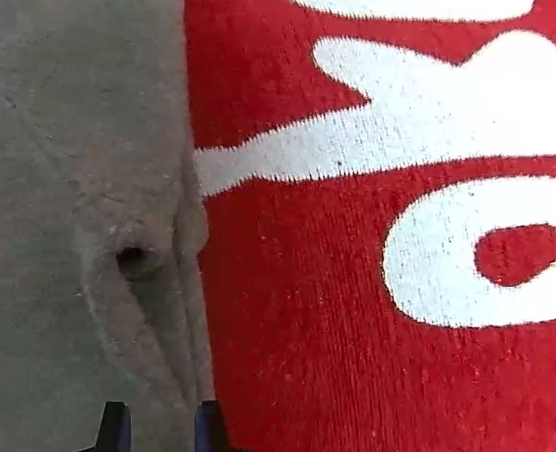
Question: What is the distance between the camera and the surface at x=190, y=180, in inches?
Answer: I'd estimate 6.0 inches.

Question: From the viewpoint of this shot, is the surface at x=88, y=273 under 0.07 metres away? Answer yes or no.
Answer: No.

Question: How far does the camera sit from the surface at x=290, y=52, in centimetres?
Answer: It's 17.9 centimetres away.

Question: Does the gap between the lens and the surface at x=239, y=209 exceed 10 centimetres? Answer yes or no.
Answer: Yes.

